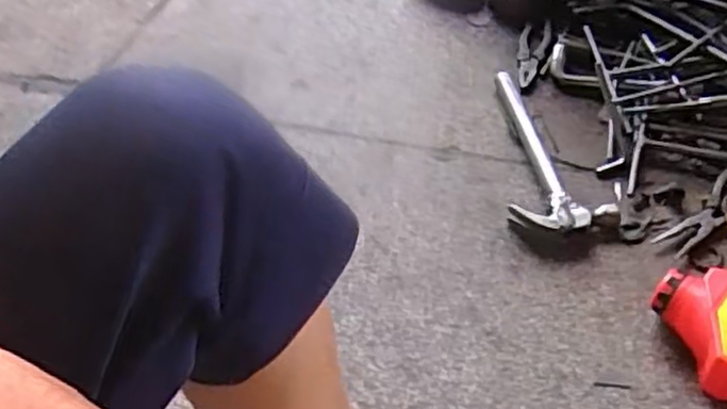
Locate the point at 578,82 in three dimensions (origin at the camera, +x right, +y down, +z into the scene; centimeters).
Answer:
(29.8, -16.9, 103.3)

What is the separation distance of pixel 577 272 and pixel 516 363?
0.448ft

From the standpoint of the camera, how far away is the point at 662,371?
0.741 metres

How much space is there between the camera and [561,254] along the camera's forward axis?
84.7cm

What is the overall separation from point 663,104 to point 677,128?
1.43 inches

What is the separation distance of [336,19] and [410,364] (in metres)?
0.658

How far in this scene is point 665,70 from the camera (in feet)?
3.254

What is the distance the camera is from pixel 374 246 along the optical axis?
0.881 metres

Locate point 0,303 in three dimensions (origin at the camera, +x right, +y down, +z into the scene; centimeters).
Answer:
(-15.4, 4.3, 36.3)

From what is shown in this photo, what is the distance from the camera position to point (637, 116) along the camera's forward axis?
0.978m

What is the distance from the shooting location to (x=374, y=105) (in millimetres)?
1083

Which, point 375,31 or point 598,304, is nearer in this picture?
point 598,304

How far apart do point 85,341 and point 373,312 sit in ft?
1.578

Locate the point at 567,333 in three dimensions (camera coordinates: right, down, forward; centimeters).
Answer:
(21.5, 13.6, 78.5)

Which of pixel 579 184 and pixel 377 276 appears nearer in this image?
pixel 377 276

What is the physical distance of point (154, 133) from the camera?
33.4 centimetres

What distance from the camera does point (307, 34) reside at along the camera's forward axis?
1.222 metres

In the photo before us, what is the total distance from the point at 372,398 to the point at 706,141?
0.548 m

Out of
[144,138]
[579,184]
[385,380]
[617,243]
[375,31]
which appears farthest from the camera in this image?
[375,31]

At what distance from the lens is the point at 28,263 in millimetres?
356

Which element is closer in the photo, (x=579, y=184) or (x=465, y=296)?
(x=465, y=296)

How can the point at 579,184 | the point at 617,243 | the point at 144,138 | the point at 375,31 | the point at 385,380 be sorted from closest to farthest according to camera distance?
the point at 144,138 → the point at 385,380 → the point at 617,243 → the point at 579,184 → the point at 375,31

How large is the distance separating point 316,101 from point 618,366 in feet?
1.831
